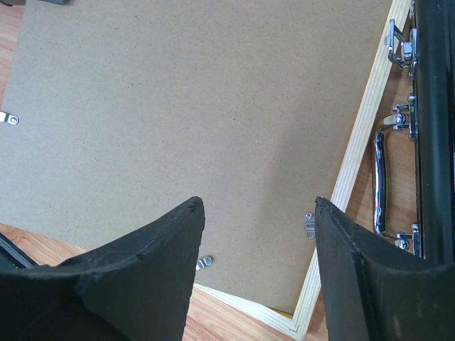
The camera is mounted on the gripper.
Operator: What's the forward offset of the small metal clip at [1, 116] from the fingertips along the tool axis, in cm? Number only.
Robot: 13.7
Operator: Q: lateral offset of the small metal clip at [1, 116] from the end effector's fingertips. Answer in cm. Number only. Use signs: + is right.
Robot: -24.6
